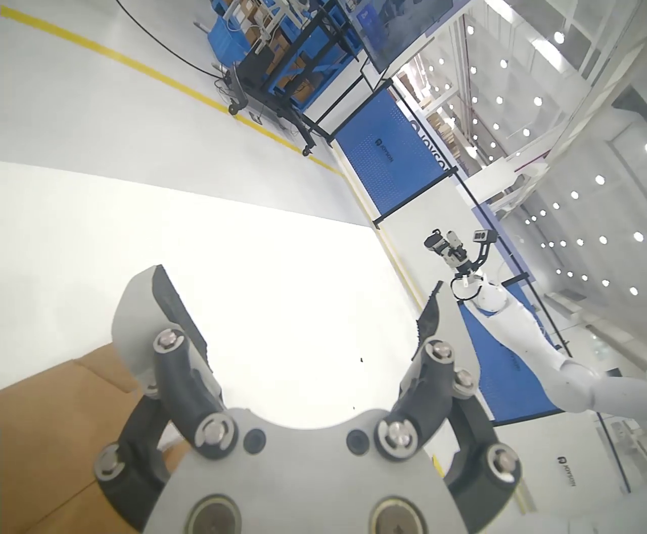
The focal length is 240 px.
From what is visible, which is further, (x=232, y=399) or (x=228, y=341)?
(x=228, y=341)

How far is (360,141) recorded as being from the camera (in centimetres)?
345.0

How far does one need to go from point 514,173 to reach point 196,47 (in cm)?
530.1

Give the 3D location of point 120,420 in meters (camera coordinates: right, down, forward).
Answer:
(-0.126, 0.099, 0.152)

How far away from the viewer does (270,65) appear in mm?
2057

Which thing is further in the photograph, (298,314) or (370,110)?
(370,110)

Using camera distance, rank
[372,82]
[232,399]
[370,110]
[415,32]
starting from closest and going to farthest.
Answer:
1. [232,399]
2. [415,32]
3. [372,82]
4. [370,110]

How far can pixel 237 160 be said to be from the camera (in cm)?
161.8

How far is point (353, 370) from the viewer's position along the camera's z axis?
41.7 centimetres

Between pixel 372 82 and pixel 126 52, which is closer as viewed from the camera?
pixel 126 52

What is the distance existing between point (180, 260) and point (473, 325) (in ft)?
10.974

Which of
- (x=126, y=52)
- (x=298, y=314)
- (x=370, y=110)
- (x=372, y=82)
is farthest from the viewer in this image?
(x=370, y=110)

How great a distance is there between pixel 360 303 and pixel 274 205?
1280 millimetres

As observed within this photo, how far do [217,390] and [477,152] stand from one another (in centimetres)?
656.4

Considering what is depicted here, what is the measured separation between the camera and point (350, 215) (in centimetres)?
281.0

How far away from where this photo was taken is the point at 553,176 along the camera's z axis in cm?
501.3

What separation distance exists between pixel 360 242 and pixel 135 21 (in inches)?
91.99

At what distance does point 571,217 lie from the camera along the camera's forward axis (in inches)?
196.39

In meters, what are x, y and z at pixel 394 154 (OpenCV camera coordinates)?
(1.136, -1.557, 3.190)

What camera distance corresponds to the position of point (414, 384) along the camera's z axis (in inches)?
2.84

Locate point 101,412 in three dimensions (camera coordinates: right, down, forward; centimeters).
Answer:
(-13.4, 9.1, 14.6)

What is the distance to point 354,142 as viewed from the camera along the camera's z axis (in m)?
3.508

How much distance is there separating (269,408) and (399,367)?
40.7 cm
